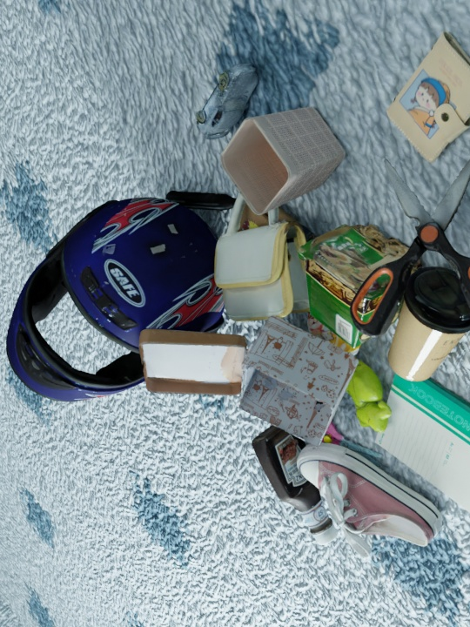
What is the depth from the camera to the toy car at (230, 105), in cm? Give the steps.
Edge pixels: (250, 64), (205, 138)
True size across the line of sight ~ 11.2 cm
Size in the image = sqrt((250 - 205)**2 + (138 - 64)**2) = 87 px
Focal length ~ 800 px
Depth = focal length * true size / size in the image = 800 * 11.2 / 87 = 103.0 cm
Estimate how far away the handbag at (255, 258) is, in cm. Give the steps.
Edge pixels: (240, 195), (240, 321)
True size across the line of sight ~ 16.3 cm
Size in the image = 321 - 195 = 126 px
Depth = focal length * true size / size in the image = 800 * 16.3 / 126 = 103.5 cm
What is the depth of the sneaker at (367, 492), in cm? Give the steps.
Edge pixels: (297, 456), (426, 545)
True size across the line of sight ~ 22.0 cm
Size in the image = sqrt((426 - 297)**2 + (545 - 456)**2) = 157 px
Depth = focal length * true size / size in the image = 800 * 22.0 / 157 = 112.1 cm
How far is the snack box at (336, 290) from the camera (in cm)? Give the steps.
Edge pixels: (372, 225), (321, 336)
True size across the line of sight ~ 14.7 cm
Size in the image = sqrt((372 - 321)**2 + (336 - 225)**2) = 122 px
Depth = focal length * true size / size in the image = 800 * 14.7 / 122 = 96.4 cm
